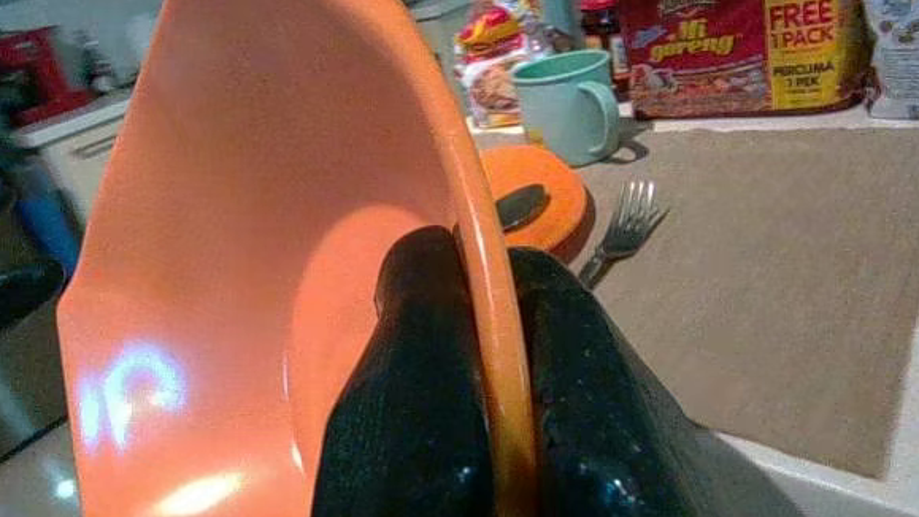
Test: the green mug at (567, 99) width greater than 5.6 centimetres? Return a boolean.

True

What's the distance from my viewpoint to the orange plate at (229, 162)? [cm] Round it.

Roughly 18 centimetres

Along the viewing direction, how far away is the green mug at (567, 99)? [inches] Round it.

Roughly 20 inches

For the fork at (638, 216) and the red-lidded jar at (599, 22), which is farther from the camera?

The red-lidded jar

